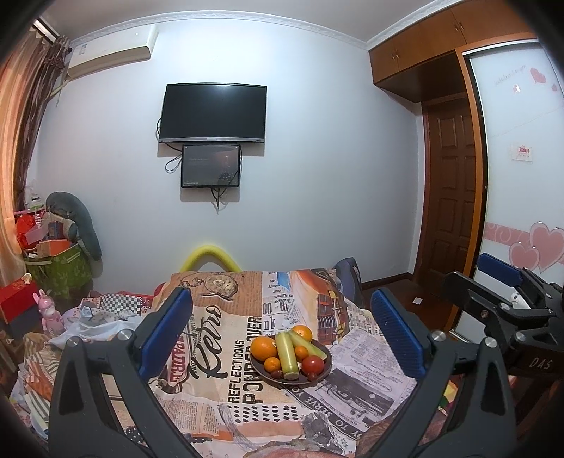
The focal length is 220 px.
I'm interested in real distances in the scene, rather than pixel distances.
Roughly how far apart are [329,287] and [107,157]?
165.5cm

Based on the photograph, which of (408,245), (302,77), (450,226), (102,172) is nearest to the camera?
(102,172)

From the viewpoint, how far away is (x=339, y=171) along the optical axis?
1.688 m

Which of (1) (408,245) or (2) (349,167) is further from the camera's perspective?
(1) (408,245)

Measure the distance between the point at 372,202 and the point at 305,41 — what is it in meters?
1.603

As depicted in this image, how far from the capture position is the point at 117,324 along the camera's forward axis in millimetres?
535

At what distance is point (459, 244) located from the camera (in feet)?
5.009

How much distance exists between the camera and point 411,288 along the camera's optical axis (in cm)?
194.9

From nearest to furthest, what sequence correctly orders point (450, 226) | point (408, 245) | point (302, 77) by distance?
point (302, 77)
point (450, 226)
point (408, 245)

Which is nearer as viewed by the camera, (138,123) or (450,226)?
(138,123)

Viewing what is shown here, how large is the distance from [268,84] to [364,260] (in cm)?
174.8

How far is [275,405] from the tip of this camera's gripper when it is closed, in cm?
35.7

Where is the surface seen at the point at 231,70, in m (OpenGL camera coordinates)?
(-0.381, 1.174, -1.285)

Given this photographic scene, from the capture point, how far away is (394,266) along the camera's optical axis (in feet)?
6.885

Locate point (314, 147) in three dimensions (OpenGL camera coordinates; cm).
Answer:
(24.5, 61.5, -158.6)

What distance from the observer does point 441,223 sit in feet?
5.705

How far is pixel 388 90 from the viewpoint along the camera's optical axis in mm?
1689

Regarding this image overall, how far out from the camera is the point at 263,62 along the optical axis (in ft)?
4.387

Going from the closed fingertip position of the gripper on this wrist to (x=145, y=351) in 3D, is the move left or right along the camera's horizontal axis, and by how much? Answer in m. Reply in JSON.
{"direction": "left", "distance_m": 0.050}

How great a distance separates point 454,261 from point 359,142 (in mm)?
1458

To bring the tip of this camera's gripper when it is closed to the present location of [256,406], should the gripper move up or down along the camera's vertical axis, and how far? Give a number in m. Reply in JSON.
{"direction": "down", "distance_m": 0.308}

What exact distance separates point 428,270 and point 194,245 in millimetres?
2251

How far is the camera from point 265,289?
2.561 feet

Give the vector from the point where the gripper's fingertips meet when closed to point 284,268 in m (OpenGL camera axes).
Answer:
(0.017, -0.295, -1.556)

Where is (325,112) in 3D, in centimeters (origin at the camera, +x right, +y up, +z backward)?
(34.8, 92.6, -156.2)

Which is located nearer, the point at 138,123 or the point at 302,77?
the point at 138,123

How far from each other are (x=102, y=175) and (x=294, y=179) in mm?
1464
